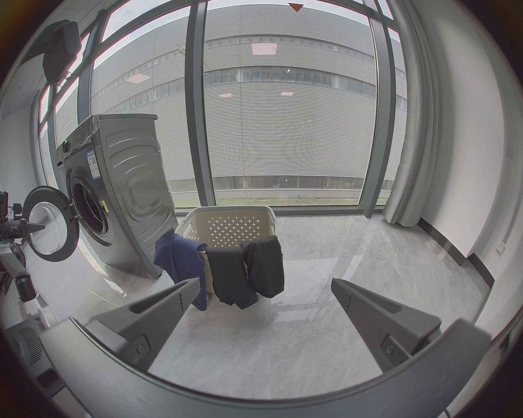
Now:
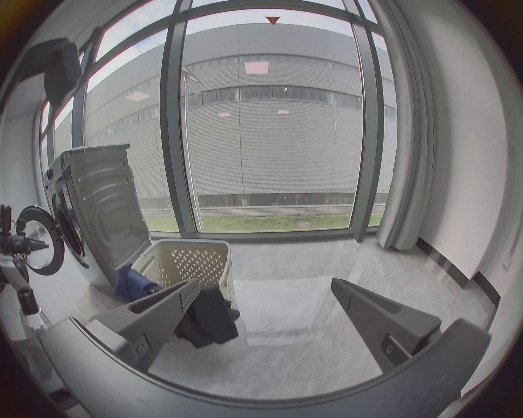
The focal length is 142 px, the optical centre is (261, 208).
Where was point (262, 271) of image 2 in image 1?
[285, 239]
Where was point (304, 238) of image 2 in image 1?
[319, 212]
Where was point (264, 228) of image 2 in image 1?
[281, 202]
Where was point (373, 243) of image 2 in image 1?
[380, 220]
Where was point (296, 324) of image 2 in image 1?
[324, 282]
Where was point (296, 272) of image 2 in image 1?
[316, 240]
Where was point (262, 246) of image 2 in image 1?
[281, 219]
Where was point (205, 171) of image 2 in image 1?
[228, 146]
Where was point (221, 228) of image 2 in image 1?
[240, 203]
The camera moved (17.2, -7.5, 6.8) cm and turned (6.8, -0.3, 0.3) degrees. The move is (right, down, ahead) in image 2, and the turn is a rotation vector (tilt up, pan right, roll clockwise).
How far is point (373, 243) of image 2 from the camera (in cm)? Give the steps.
Same point in image 1: (380, 220)
Lens distortion: too large to triangulate
Depth by eye ≈ 103.6 cm
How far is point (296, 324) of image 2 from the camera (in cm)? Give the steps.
Same point in image 1: (324, 282)
Lens distortion: too large to triangulate
Depth by eye ≈ 52.9 cm
